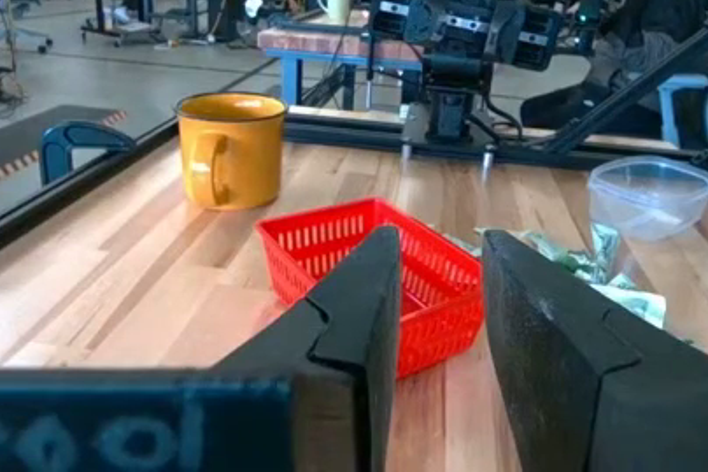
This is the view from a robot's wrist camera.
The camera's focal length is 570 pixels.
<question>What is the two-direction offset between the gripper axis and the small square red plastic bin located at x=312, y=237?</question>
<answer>left 7.7 centimeters / down 15.2 centimeters</answer>
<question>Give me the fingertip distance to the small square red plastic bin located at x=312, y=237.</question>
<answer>34.6 centimeters</answer>
